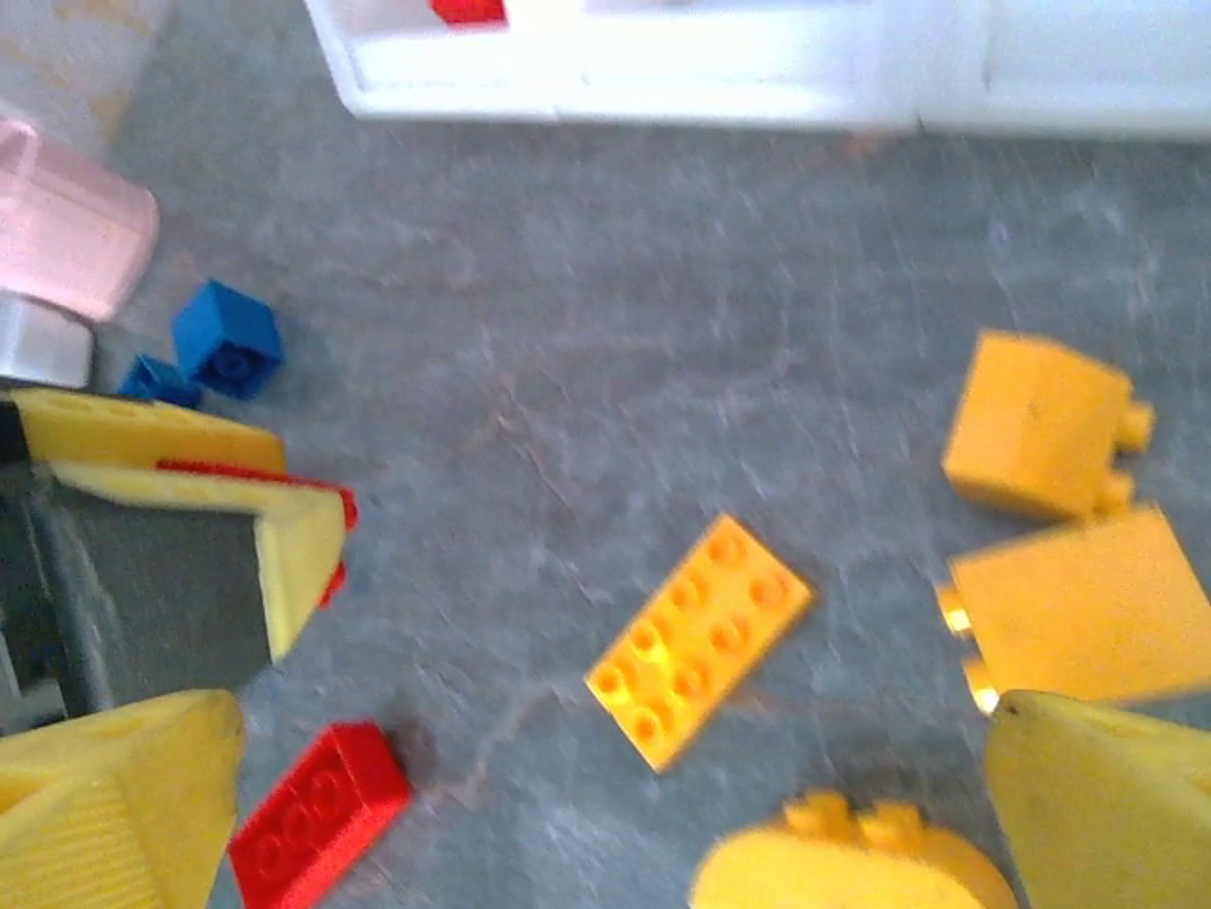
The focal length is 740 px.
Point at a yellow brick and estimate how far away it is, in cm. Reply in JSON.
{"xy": [729, 601], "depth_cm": 19.5}
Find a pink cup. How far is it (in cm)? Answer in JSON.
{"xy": [78, 226], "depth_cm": 41.1}
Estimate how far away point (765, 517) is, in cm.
20.6
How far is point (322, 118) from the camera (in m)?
0.379
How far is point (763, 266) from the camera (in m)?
0.226
